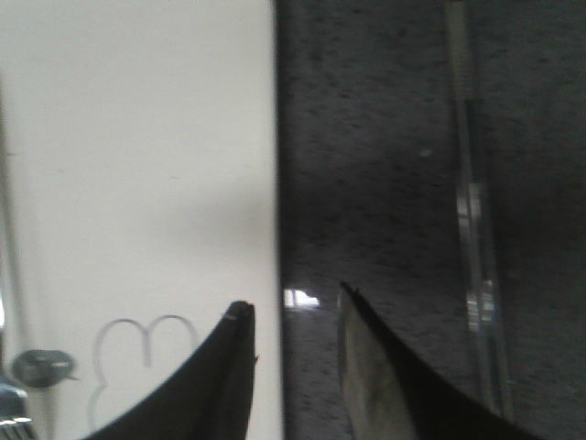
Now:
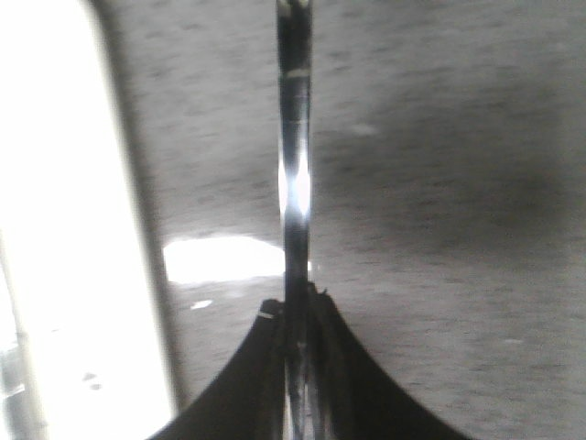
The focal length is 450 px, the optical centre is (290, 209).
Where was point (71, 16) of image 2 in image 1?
out of view
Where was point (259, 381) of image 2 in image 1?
on the gripper
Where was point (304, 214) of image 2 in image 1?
moved
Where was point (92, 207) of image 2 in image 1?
[241, 189]
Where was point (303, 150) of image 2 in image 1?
moved
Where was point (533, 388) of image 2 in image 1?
out of view
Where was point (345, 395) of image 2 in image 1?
on the gripper
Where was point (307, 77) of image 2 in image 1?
moved
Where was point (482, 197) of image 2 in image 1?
out of view
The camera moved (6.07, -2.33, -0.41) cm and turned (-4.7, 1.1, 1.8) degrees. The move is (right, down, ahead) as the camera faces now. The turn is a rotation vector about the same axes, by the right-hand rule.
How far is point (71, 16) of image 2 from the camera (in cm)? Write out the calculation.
Match in image 1: out of view, so can't triangulate
Estimated depth ≈ 18.2 cm
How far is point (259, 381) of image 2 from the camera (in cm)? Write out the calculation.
Match in image 1: it moves with the camera, so can't triangulate
Estimated depth ≈ 7.7 cm
